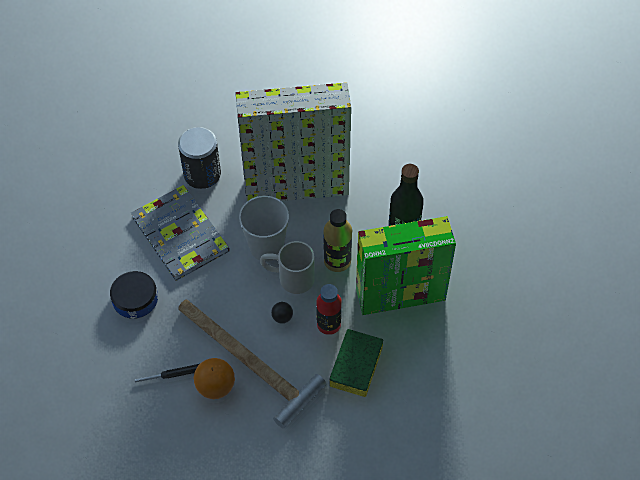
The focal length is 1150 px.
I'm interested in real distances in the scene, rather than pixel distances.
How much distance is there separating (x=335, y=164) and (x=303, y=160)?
64 mm

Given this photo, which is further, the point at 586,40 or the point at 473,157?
the point at 586,40

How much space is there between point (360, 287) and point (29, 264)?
24.85 inches

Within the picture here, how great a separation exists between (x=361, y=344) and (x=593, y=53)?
0.866 meters

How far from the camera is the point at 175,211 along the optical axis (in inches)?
87.20

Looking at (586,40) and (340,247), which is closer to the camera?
(340,247)

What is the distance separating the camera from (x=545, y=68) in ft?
7.933

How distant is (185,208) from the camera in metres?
2.218

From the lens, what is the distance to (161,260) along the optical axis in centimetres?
217.5

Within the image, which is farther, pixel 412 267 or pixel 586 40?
pixel 586 40

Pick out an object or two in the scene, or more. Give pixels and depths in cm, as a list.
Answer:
- ball (282, 312): 207.2 cm
- cup (264, 222): 217.6 cm

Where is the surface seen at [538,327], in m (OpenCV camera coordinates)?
(0.398, 0.160, 2.096)

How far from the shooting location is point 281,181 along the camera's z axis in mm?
2187

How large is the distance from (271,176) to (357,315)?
0.310m

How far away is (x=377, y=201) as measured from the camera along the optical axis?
2.243m

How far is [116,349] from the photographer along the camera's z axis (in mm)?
2077

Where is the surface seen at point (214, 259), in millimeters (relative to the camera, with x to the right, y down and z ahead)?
(-200, 37, 2175)

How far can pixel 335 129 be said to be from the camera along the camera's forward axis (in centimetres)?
206.7
